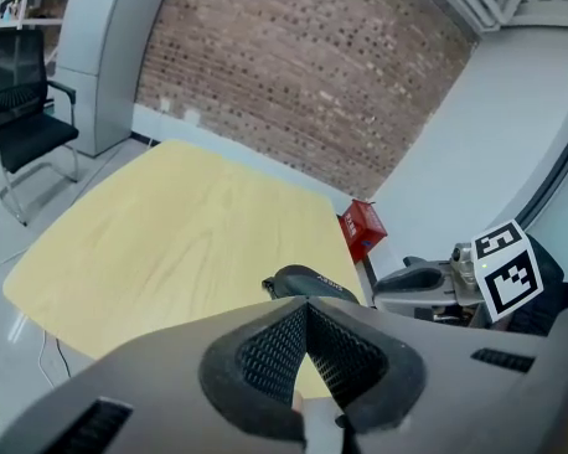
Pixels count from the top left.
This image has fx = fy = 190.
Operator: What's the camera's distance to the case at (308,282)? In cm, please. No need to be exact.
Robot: 28 cm
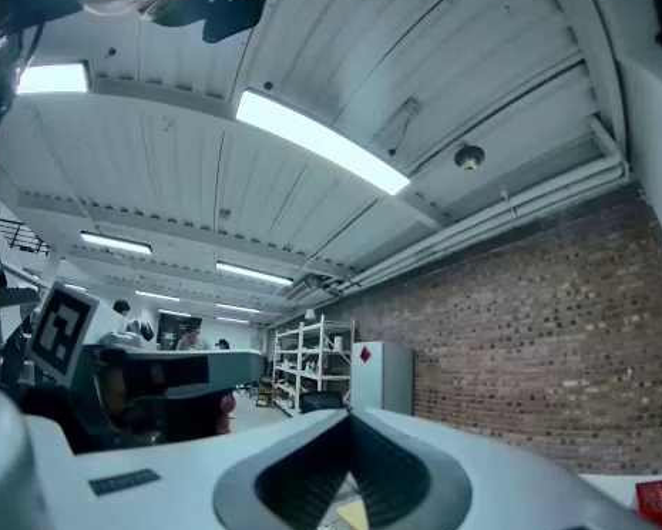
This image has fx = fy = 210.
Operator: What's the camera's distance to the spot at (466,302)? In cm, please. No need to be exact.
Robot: 190 cm
